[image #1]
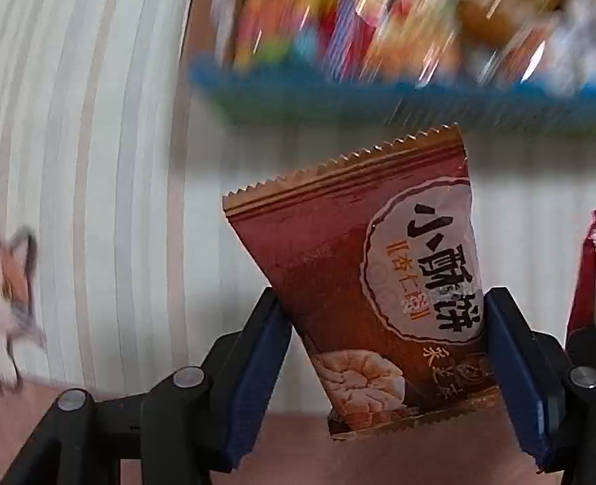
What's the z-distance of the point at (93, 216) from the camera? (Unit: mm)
275 mm
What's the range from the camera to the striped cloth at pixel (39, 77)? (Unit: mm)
278 mm
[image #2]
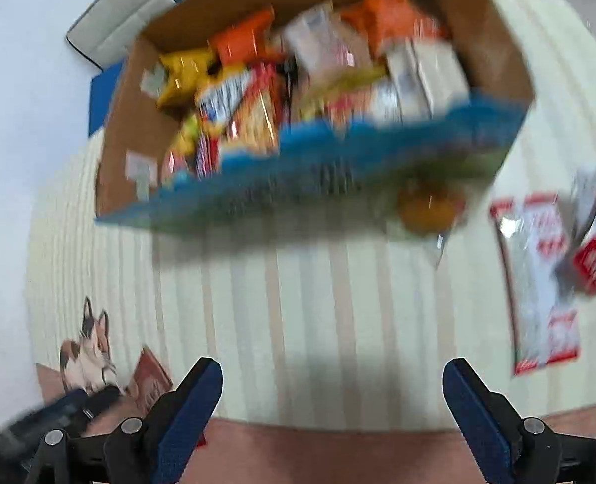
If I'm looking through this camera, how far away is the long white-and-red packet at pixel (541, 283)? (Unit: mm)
168 mm
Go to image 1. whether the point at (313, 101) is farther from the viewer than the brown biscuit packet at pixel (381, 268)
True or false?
true
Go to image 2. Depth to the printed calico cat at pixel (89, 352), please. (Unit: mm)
370 mm
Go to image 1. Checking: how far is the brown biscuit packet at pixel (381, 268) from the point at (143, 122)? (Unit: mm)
233 mm
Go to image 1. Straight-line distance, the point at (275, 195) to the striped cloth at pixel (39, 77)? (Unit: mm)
304 mm
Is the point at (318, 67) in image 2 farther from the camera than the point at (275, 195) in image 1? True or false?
true
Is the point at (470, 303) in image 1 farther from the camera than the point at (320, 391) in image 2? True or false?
false
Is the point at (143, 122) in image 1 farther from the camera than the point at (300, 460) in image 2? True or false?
true
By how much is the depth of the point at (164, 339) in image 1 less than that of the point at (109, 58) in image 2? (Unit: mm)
531 mm
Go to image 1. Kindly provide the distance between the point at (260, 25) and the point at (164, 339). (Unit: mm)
211 mm
